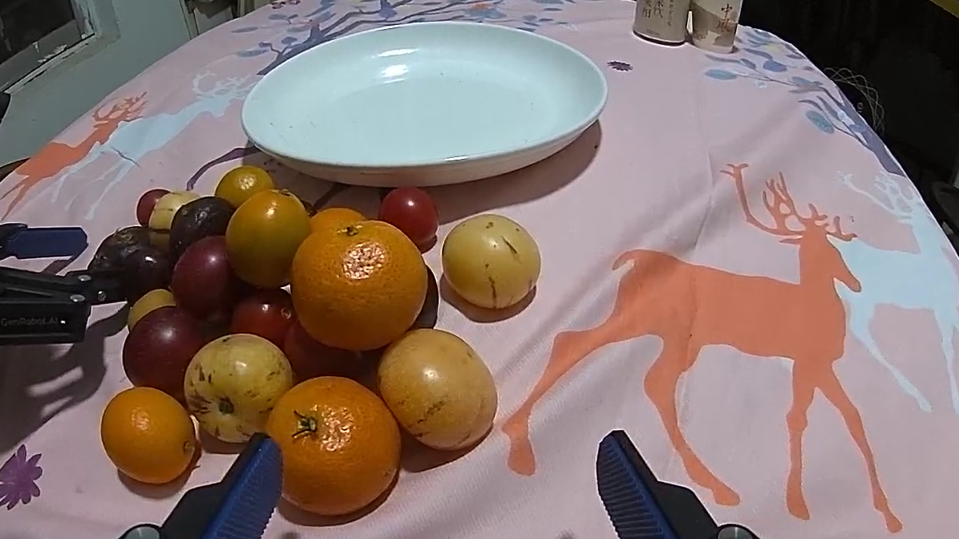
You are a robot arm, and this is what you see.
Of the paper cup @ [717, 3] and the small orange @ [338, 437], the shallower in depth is the small orange.
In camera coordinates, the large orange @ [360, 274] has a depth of 15.0 cm.
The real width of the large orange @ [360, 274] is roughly 4.5 cm.
